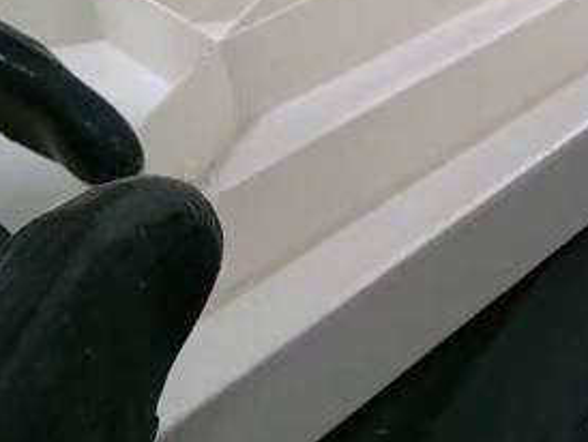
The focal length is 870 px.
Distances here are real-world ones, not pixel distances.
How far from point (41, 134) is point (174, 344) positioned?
0.448 feet

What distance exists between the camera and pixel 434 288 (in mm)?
186

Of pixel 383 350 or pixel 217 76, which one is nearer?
pixel 383 350

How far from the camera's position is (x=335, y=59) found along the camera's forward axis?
0.29 metres

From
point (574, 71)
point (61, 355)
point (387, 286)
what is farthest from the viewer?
point (574, 71)

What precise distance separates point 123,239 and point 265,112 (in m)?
0.20

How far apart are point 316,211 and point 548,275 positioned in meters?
0.06

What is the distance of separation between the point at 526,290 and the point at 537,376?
0.080 ft

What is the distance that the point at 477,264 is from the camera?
19.2 centimetres

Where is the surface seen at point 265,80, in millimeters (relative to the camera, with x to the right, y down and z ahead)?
(-9, -45, 274)

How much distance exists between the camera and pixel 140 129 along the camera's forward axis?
0.789 ft

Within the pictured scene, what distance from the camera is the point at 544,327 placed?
7.84 inches

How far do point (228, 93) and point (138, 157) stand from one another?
61 mm

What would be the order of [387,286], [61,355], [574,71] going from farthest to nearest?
[574,71] → [387,286] → [61,355]

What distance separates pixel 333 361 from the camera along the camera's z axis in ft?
0.58

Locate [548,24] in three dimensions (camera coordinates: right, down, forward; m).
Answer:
(0.072, -0.055, 0.235)

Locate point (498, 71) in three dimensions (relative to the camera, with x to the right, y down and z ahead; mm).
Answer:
(55, -40, 227)

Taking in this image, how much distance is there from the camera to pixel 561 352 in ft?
0.64

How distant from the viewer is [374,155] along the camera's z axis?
211mm

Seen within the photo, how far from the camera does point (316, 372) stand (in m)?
0.18

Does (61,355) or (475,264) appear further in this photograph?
(475,264)

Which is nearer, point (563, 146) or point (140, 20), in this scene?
point (563, 146)

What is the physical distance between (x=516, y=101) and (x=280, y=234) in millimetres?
80
